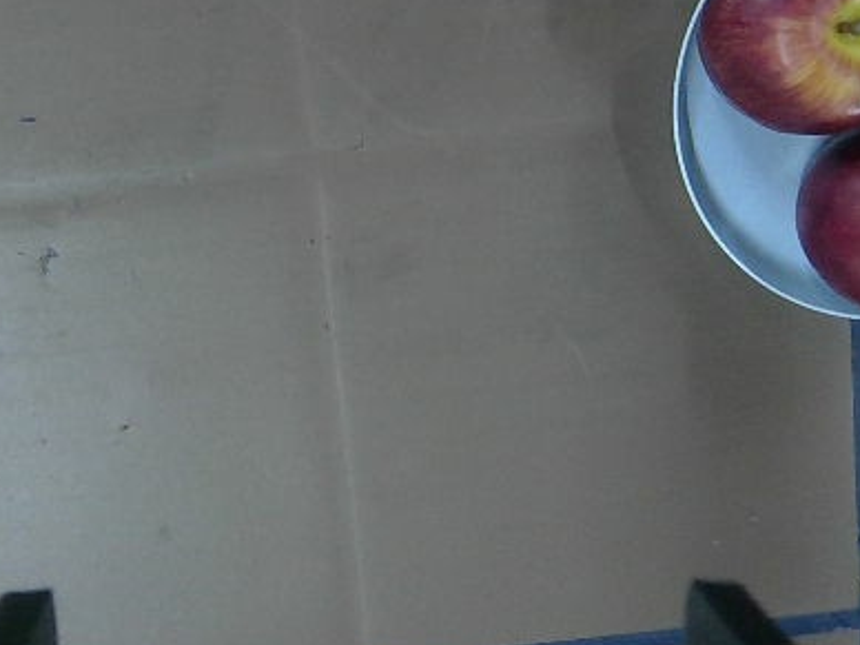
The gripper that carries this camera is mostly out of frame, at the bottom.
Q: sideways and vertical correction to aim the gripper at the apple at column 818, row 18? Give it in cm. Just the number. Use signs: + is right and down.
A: [17.6, -11.8]
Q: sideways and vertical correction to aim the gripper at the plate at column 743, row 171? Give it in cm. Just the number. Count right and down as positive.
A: [18.1, -6.1]
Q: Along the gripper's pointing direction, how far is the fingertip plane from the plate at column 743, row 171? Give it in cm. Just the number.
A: 28.3
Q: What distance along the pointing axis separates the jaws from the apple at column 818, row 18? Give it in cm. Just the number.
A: 21.6
